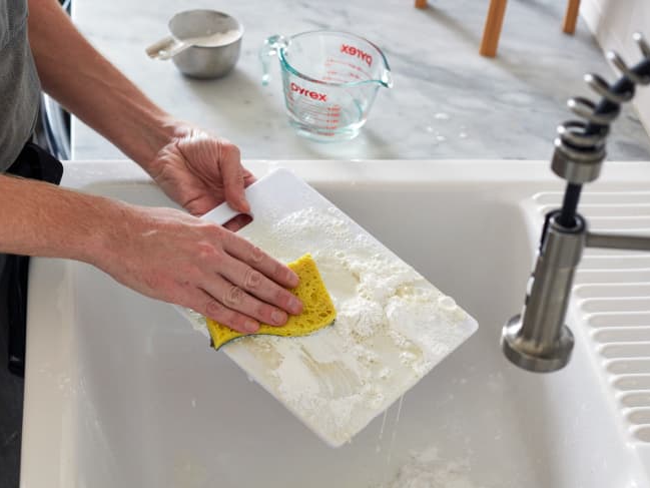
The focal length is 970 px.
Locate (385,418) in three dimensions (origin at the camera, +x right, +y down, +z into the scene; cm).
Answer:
(7, 20, 112)

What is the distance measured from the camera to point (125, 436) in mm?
1018

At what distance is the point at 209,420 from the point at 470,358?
0.32 m

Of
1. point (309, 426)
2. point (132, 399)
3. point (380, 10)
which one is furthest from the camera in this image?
point (380, 10)

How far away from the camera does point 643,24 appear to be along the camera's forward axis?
133cm

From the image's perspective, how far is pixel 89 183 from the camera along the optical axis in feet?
3.70

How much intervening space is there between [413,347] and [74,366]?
33cm

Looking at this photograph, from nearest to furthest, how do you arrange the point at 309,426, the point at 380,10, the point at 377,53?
the point at 309,426
the point at 377,53
the point at 380,10

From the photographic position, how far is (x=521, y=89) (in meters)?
1.40

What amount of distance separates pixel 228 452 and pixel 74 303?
0.24m

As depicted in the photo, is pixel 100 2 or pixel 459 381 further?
pixel 100 2

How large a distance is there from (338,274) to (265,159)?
0.25 m

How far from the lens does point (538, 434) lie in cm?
108

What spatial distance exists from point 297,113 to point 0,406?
1.71 ft

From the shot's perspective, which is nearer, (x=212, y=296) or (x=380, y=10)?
(x=212, y=296)

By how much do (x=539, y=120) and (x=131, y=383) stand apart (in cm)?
66

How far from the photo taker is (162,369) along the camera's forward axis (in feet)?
3.74

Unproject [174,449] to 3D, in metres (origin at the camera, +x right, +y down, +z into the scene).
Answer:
(-0.17, 0.23, 1.08)

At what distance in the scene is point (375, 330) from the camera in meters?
0.97

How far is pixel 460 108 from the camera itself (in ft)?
4.47

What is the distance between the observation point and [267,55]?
1.33 metres

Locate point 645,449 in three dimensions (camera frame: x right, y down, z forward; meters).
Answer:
(0.29, 0.19, 0.88)

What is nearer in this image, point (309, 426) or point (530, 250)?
point (309, 426)
